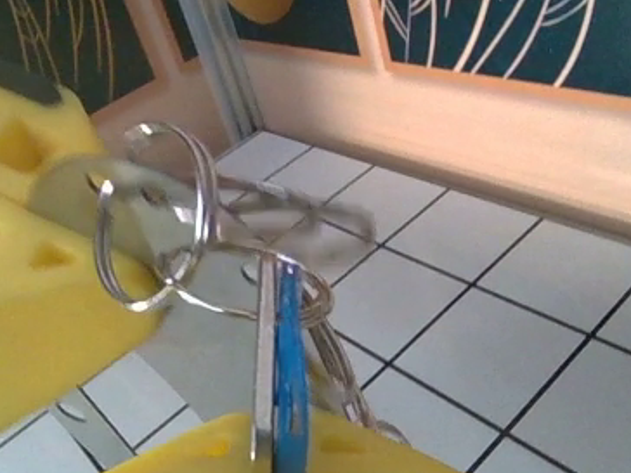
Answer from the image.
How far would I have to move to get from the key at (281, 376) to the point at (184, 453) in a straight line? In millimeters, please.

around 26 millimeters

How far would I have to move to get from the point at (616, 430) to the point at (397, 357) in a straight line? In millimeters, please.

around 151 millimeters

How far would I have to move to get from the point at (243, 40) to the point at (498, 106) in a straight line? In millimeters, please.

around 365 millimeters

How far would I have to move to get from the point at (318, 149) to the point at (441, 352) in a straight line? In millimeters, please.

around 354 millimeters

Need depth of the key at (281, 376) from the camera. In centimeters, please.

around 6.0 centimeters

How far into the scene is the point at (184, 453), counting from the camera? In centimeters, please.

around 7.9 centimeters

